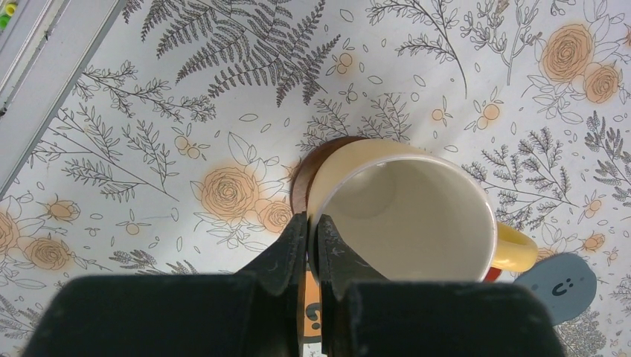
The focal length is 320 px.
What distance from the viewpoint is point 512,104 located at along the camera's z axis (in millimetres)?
237

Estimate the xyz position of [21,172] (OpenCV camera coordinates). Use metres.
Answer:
(-0.200, -0.007, 0.214)

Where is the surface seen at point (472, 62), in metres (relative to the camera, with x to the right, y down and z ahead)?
(0.109, -0.084, 0.224)

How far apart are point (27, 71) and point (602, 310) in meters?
0.525

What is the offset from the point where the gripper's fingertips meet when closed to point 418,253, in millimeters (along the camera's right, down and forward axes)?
(57, 20, 24)

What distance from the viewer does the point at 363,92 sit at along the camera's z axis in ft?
0.728

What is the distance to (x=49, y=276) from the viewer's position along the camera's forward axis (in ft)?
0.787

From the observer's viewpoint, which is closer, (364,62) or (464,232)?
(464,232)

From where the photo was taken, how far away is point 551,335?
3.1 cm

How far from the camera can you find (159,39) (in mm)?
197

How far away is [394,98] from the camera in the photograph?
22.6 cm

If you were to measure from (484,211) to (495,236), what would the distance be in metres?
0.012

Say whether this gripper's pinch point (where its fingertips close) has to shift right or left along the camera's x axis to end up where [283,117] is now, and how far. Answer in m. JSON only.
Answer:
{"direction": "left", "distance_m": 0.021}

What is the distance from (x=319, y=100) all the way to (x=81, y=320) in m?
0.203

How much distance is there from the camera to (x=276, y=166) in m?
0.232

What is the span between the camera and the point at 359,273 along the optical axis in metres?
0.081

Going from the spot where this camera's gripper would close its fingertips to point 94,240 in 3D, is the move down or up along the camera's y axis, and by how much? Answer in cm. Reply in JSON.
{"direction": "down", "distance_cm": 2.5}

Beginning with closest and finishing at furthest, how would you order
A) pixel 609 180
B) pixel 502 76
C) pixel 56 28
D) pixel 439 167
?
1. pixel 439 167
2. pixel 56 28
3. pixel 502 76
4. pixel 609 180

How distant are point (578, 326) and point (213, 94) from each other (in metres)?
0.407

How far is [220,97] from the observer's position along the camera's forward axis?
0.213 metres

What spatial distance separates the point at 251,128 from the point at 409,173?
0.360 feet

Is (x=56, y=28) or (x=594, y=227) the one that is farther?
(x=594, y=227)

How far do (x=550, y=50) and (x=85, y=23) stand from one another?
1.032ft

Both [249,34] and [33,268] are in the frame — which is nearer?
[249,34]

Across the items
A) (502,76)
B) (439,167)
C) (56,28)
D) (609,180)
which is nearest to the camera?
(439,167)

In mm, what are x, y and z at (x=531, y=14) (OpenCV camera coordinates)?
(148, -115, 218)

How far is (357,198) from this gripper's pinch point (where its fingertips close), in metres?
0.076
